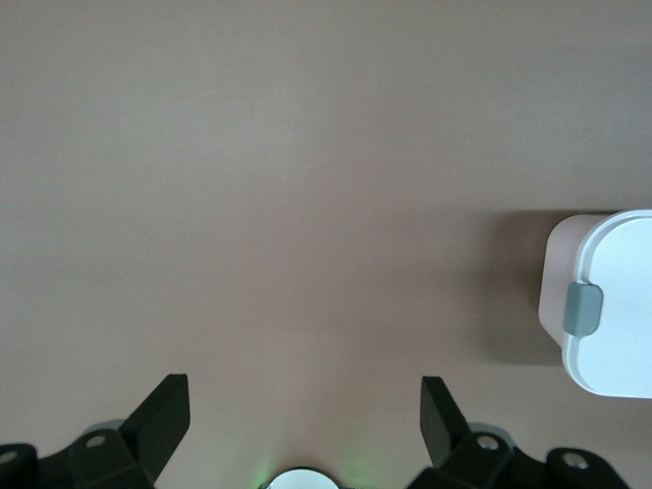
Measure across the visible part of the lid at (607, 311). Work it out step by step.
True span ≈ 21.9 cm
Endpoints: (607, 218), (607, 394)
Span in pixels = 394 − 218 = 176 px
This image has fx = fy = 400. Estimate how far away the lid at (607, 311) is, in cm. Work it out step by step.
Depth = focal length × true span / span in pixels = 400 × 21.9 / 176 = 49.8 cm
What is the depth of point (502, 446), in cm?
10.3
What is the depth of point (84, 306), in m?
0.67
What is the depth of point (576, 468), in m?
0.09
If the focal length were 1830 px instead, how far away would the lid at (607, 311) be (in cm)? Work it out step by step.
Depth = focal length × true span / span in pixels = 1830 × 21.9 / 176 = 227.7 cm
